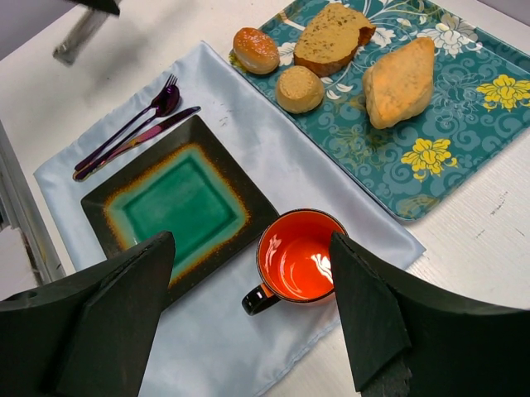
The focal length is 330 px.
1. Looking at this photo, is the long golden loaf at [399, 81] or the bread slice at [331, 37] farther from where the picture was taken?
the bread slice
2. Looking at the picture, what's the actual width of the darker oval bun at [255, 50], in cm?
7.6 cm
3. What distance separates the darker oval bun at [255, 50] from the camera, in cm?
45.9 cm
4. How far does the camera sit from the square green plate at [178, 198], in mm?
440 mm
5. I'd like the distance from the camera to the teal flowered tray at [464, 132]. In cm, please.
39.0 cm
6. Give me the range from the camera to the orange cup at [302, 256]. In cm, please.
36.6 cm
